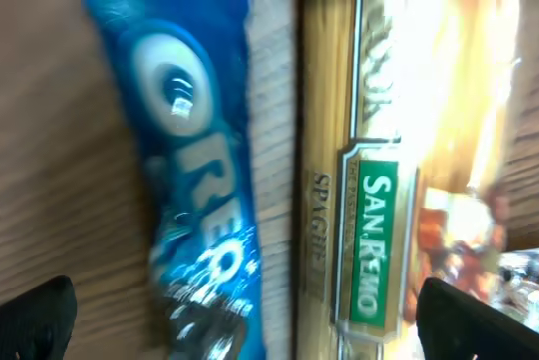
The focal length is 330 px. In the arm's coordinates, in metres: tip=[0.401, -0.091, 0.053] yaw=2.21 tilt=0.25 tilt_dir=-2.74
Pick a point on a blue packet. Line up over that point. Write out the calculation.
Blue packet: at (215, 311)
Where the gripper would land: (235, 261)
Error right in the image ~ -0.007 m
Error up in the image ~ -0.018 m
Image right, in the arm's axes = (cos(yaw), sin(yaw)) = (cos(2.21), sin(2.21)) = (-0.597, 0.803)
Image up, in the arm's axes = (-sin(yaw), cos(yaw)) = (-0.803, -0.597)
Move = error right * image right + error up * image up = -0.007 * (-0.597, 0.803) + (-0.018) * (-0.803, -0.597) = (0.019, 0.005) m
Target = tip + move = (0.401, -0.091) + (0.019, 0.005) = (0.420, -0.086) m
Distance to move = sqrt(0.019**2 + 0.005**2) = 0.01965 m
Lined up to begin with (within 0.02 m)? 0.01965 < 0.02, so yes
